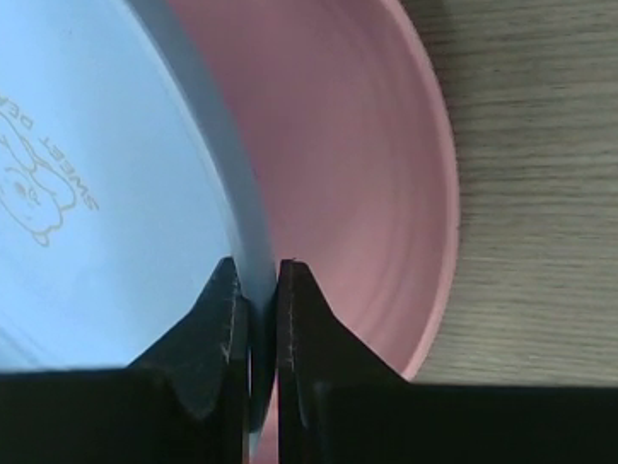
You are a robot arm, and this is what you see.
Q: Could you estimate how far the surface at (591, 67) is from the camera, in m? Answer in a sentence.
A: The surface at (591, 67) has a depth from the camera of 0.175 meters.
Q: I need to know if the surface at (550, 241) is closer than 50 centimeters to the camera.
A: Yes
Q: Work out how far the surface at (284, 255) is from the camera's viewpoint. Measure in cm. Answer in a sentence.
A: The z-distance from the camera to the surface at (284, 255) is 21.7 centimeters.
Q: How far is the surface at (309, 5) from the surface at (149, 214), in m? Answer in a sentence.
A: The segment joining the surface at (309, 5) and the surface at (149, 214) has a length of 0.077 meters.
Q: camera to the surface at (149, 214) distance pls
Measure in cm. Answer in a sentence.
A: From the viewpoint of this photo, the surface at (149, 214) is 15.7 centimeters away.
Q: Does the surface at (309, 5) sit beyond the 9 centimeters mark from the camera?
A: Yes
